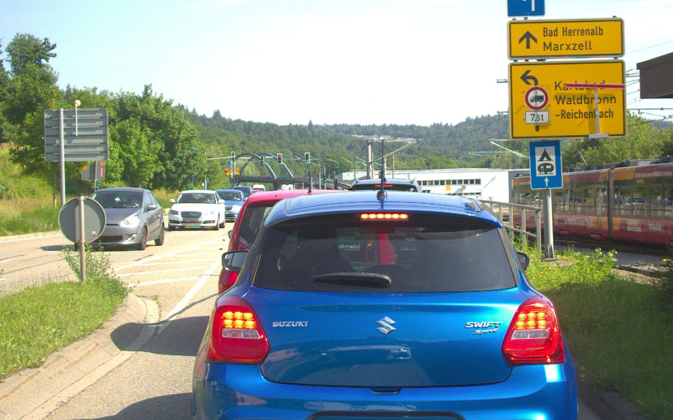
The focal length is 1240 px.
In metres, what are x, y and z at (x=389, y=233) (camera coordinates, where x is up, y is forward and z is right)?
(-0.11, 5.63, 0.24)

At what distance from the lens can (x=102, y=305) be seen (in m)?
13.3

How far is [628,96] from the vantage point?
19071 mm

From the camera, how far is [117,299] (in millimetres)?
14012

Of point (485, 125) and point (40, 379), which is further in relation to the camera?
point (485, 125)

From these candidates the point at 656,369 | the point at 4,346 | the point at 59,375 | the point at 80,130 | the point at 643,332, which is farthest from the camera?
the point at 80,130

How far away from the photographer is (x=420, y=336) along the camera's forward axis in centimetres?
524

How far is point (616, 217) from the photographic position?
176 feet

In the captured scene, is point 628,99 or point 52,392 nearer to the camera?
point 52,392

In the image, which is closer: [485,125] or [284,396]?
[284,396]

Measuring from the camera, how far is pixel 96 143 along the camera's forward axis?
60.2m

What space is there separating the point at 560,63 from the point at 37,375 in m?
12.1

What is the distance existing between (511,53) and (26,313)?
967 cm

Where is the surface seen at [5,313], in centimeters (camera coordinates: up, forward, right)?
(-101, 1216, -325)

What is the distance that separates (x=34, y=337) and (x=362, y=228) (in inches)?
229

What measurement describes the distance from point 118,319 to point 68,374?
312 cm

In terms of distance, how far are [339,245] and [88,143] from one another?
55361mm

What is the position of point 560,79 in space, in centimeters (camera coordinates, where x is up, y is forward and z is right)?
(200, 1914, 346)

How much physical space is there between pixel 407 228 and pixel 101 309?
26.3 feet

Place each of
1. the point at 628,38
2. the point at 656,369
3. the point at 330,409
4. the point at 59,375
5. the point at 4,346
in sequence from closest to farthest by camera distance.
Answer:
the point at 330,409, the point at 656,369, the point at 59,375, the point at 4,346, the point at 628,38

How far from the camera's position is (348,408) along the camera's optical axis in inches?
205

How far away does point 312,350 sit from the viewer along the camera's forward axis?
523 cm

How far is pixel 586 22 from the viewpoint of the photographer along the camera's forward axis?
1911 centimetres
